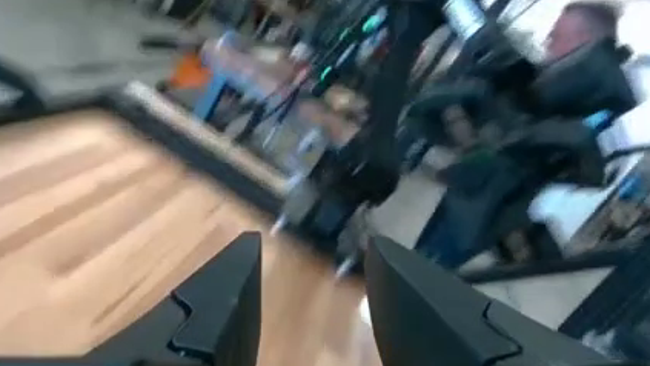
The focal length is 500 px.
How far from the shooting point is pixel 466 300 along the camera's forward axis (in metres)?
0.077

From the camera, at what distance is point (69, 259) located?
394 mm

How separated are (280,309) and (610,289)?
18.33 inches

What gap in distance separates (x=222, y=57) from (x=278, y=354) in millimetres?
1446

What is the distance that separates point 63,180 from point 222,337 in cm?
49.1

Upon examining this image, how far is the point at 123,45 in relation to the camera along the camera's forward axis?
3723 mm

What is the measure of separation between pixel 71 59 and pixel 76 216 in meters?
3.004

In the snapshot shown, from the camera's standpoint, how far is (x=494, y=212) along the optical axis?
415 millimetres

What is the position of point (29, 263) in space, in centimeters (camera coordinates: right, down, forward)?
(-22.9, 6.3, 36.6)

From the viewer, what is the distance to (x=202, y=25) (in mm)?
4245

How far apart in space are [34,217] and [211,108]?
141.3cm

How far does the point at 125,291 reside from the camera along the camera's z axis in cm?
40.3

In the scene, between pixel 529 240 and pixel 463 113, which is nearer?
pixel 463 113

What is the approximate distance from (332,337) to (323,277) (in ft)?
0.372

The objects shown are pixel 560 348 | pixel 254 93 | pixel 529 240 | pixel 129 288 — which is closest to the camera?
pixel 560 348

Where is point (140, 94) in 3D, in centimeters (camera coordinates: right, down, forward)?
(-30.2, -14.4, 78.4)

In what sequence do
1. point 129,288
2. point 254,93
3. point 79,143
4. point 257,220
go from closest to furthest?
1. point 129,288
2. point 79,143
3. point 257,220
4. point 254,93

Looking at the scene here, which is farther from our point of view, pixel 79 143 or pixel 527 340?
pixel 79 143

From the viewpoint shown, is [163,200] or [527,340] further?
[163,200]

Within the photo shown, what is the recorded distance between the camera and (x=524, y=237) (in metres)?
0.469

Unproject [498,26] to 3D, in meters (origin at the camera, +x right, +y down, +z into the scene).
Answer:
(0.182, -0.166, 0.542)

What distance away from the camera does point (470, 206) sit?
422mm

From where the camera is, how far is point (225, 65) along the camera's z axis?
68.21 inches
